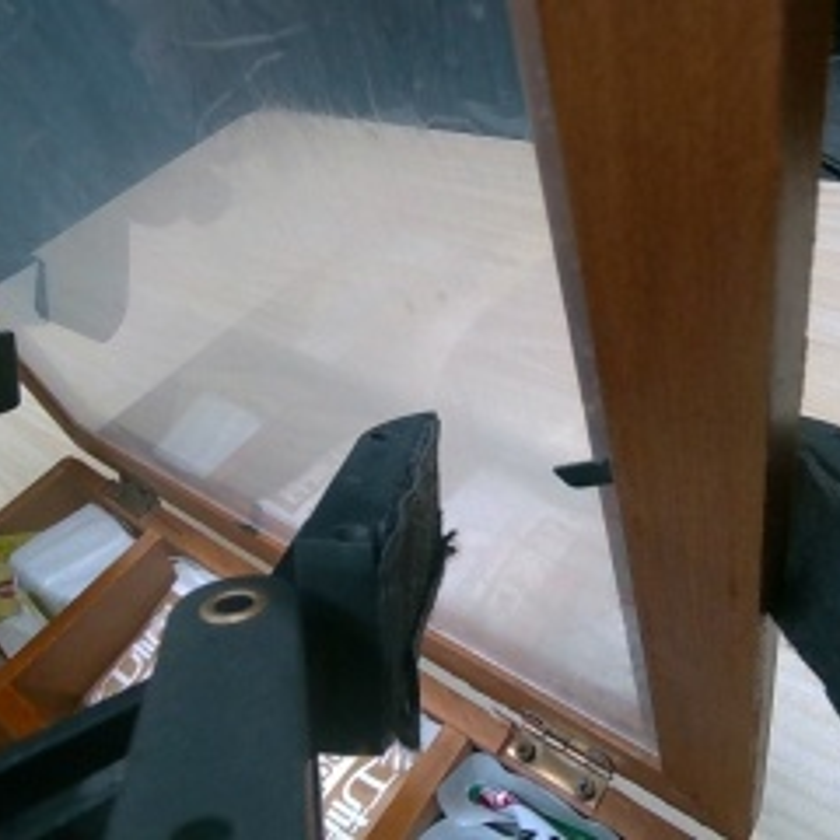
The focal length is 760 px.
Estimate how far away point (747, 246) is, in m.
0.054
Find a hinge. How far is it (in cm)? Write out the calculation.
Location: (558, 761)
Edge pixels: (513, 736), (605, 786)
Size in pixels = sqrt((605 - 513)**2 + (786 - 736)**2) = 105 px
Real size ~ 2.3 cm
Distance = focal length * real size / size in pixels = 760 * 2.3 / 105 = 16.6 cm
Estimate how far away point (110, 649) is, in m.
0.233
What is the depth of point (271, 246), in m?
0.093
